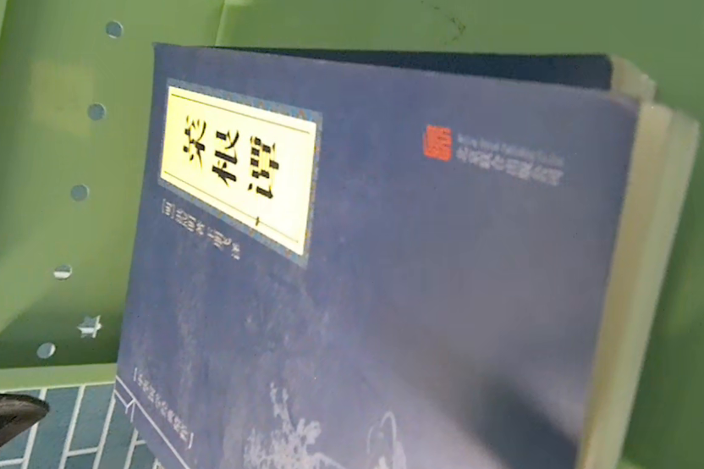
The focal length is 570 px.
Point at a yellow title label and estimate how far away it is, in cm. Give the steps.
Location: (238, 153)
Endpoints: (225, 216), (253, 106)
Apparent size = √((253 - 225)² + (216 - 106)²) = 114 px
Real size ≈ 3.1 cm
Depth = focal length · real size / apparent size = 570 · 3.1 / 114 = 15.5 cm
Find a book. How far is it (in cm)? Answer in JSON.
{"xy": [407, 231], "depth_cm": 11.0}
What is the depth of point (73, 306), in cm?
22.9
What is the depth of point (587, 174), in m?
0.08
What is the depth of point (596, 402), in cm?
8.0
